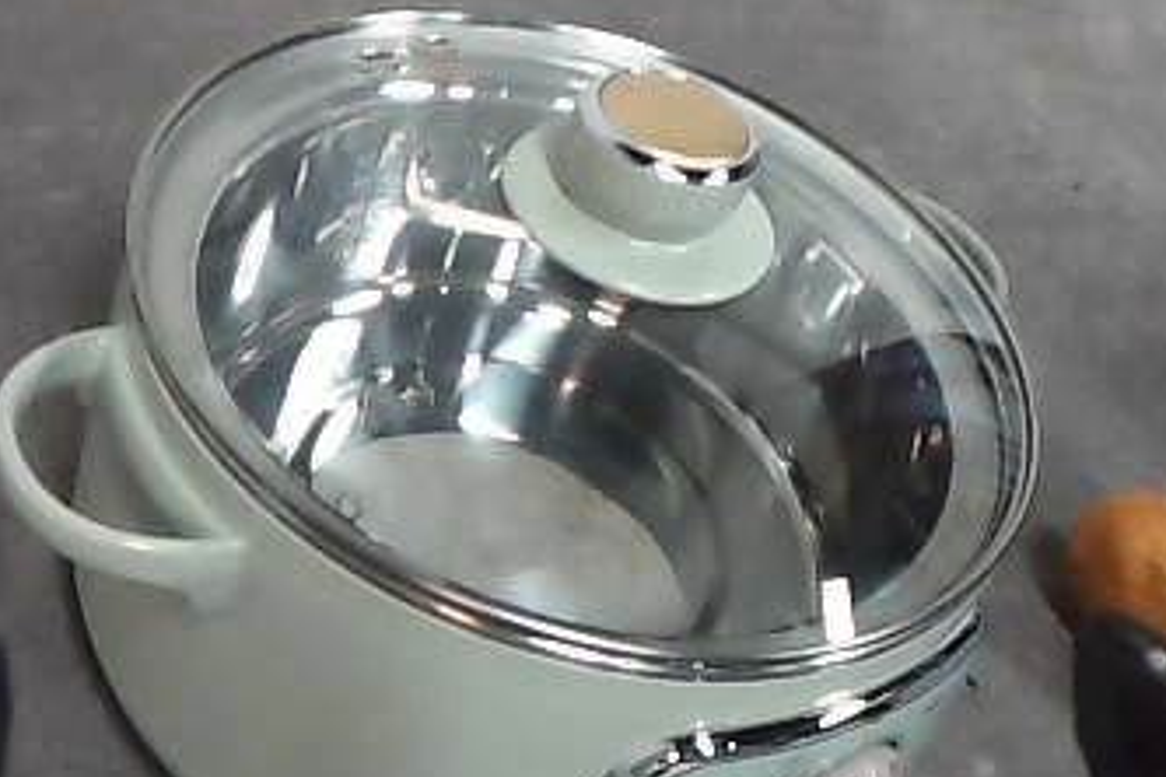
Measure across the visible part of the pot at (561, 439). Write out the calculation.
Real span ≈ 21.7 cm
Opposite edges: (115, 287), (954, 691)
Span in the image = √((954 - 115)² + (691 - 287)²) = 931 px
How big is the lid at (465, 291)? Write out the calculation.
Real span ≈ 23.1 cm
Opposite edges: (158, 137), (997, 557)
Span in the image = √((997 - 158)² + (557 - 137)²) = 938 px
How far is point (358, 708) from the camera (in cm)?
34.5
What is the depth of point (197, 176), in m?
0.405
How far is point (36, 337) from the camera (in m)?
0.534
